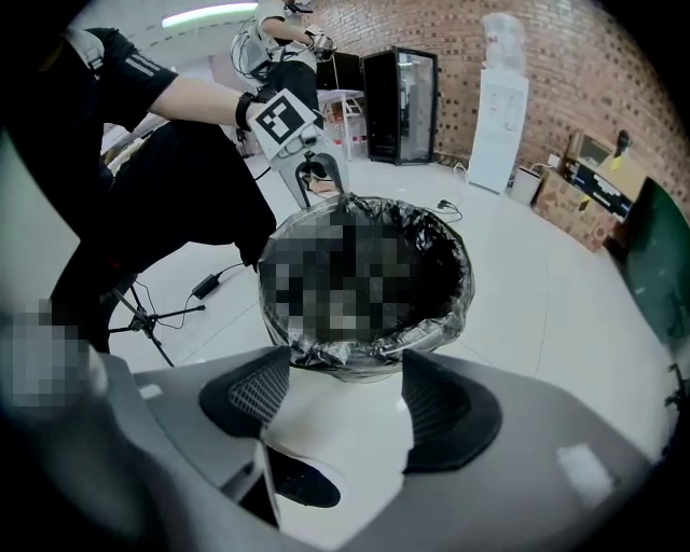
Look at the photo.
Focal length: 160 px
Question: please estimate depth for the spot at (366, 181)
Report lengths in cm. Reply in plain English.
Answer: Seen from the camera, the spot at (366, 181) lies at a depth of 111.9 cm.

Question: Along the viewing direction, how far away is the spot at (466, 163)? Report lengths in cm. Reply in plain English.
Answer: From the viewpoint of this photo, the spot at (466, 163) is 117.1 cm away.

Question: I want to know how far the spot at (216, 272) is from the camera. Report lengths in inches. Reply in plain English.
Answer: The spot at (216, 272) lies at roughly 26.6 in from the camera.

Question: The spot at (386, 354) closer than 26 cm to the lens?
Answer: Yes.

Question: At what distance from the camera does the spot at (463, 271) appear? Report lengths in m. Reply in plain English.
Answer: The spot at (463, 271) sits 0.149 m from the camera.

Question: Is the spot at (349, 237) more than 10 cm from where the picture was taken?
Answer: Yes.

